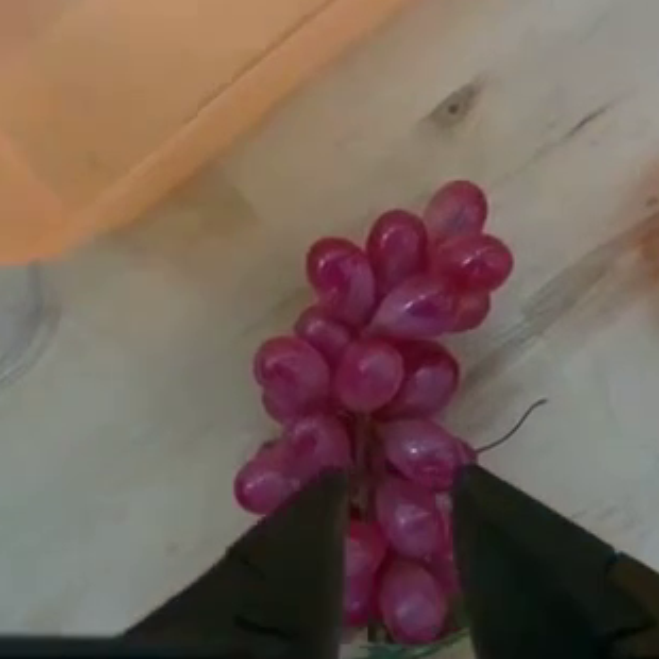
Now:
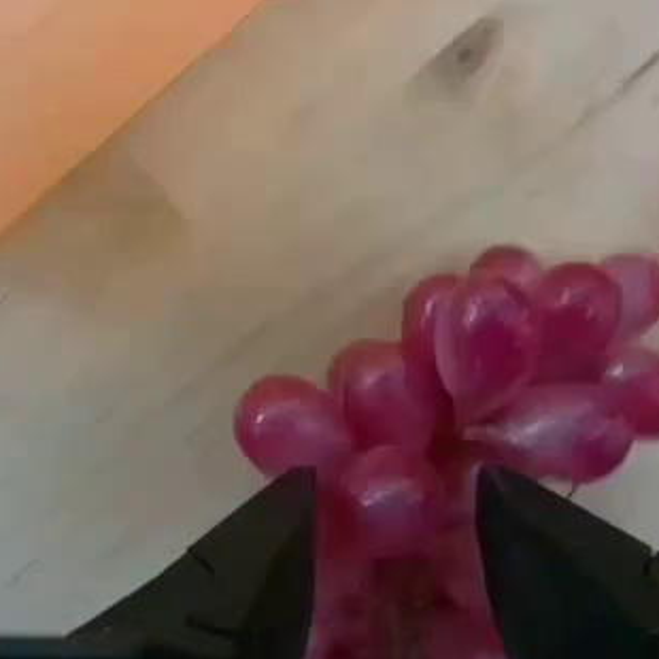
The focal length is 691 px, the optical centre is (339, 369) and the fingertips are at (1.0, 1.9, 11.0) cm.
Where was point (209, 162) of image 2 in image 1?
[274, 175]
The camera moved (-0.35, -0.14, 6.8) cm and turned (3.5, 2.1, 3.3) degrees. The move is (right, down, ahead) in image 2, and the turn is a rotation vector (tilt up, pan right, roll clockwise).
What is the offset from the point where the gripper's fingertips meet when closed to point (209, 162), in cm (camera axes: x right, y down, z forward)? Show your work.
In image 1: (274, 175)
Lens distortion: small
Without the rotation = (274, 175) rotated by (-3.5, -2.1, -3.3) degrees = (240, 224)
Shift in y = 224 - 162 = 62 px
Pixels from centre = 224 - 369 = -145 px
Depth = (focal length * move down - pixels from centre * move ahead) / shift = (691 * (-0.14) - (-145) * 6.8) / 62 = (-96.74 - (-986)) / 62 = 889.26 / 62 = 14.3 cm
Right of the camera = (x - centre x) * depth / focal length = (209 - 339) * 14.3 / 691 = -2.7 cm
Down from the camera = (y - centre y) * depth / focal length = (162 - 369) * 14.3 / 691 = -4.3 cm
Offset = (right, down, depth) - fingertips = (-2.7, -4.3, 14.3) - (1.0, 1.9, 11.0) = (-3.7, -6.2, 3.3) cm
Between the fingers? no
